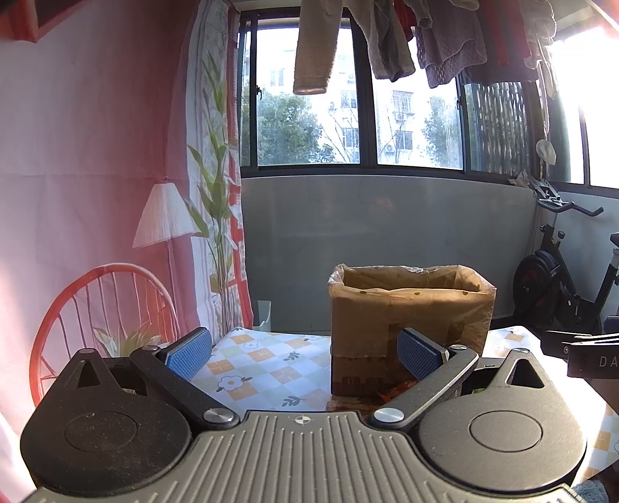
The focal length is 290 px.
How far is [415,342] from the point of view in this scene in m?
0.12

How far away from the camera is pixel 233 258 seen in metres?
0.96

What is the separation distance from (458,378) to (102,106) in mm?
523

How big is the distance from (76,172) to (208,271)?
1.639 feet

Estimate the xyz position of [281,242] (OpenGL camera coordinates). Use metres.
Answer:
(-0.127, 0.123, -1.711)

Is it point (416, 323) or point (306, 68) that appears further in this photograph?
point (306, 68)

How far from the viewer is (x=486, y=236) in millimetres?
1696

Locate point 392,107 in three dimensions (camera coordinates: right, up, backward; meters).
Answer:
(0.589, 1.024, -1.653)

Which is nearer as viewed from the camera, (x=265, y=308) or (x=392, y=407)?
(x=392, y=407)

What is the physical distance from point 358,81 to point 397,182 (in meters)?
0.73

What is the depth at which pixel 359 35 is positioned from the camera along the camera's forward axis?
1.48 meters

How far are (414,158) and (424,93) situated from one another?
492 millimetres

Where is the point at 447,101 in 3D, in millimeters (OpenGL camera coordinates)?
(1016, 1137, -1626)

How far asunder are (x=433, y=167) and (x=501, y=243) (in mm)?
730

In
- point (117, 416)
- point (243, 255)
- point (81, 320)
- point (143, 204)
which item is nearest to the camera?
point (117, 416)

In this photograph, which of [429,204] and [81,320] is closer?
[81,320]

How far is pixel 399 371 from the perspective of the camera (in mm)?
485

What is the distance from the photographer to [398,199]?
1.65 metres

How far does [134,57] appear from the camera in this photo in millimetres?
365

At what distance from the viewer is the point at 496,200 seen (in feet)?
5.37

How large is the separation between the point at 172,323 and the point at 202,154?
0.43m

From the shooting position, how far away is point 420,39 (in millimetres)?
1193

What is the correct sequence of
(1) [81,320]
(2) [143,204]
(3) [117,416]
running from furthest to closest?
(2) [143,204]
(1) [81,320]
(3) [117,416]
